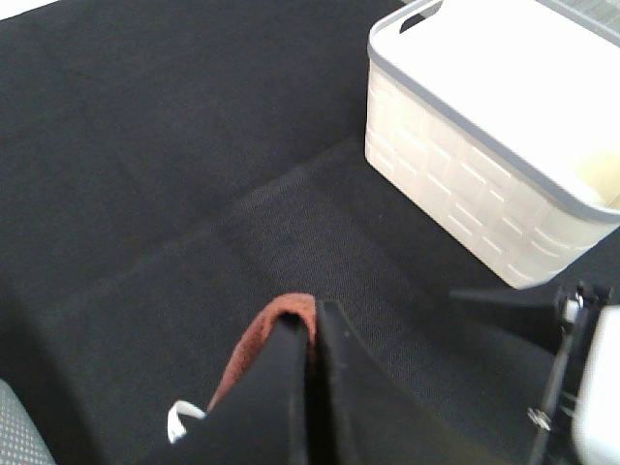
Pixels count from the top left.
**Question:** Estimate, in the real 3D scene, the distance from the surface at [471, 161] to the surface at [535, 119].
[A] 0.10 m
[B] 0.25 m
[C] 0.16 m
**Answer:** B

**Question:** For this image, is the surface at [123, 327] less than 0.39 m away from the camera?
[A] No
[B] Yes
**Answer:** A

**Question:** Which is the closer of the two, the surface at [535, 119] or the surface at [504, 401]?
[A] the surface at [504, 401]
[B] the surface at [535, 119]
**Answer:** A

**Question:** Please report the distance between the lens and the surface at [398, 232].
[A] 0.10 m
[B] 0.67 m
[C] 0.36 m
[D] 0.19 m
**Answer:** B

